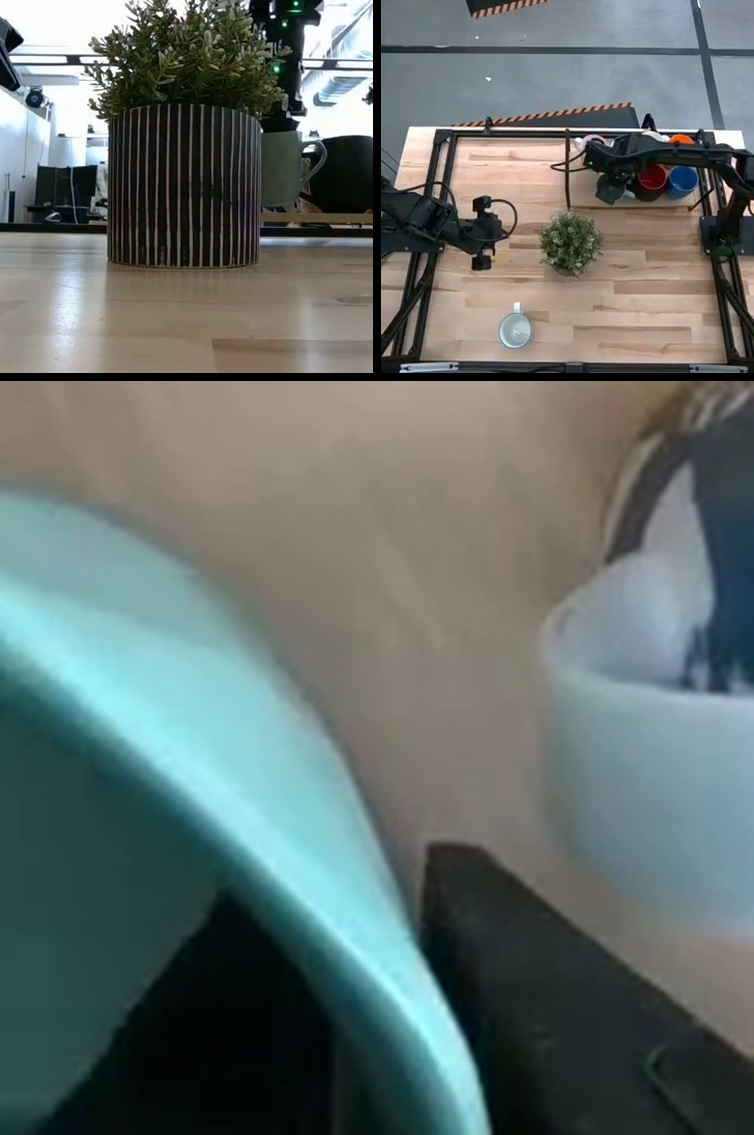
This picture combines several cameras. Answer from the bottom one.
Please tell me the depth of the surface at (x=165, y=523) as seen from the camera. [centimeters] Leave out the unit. 17.7
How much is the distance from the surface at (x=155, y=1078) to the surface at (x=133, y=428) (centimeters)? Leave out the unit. 11.9
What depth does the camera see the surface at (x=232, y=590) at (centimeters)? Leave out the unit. 18.1
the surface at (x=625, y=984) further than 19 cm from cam nope
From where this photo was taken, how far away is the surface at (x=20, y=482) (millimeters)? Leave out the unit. 170
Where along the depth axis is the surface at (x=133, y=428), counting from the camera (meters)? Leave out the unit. 0.173
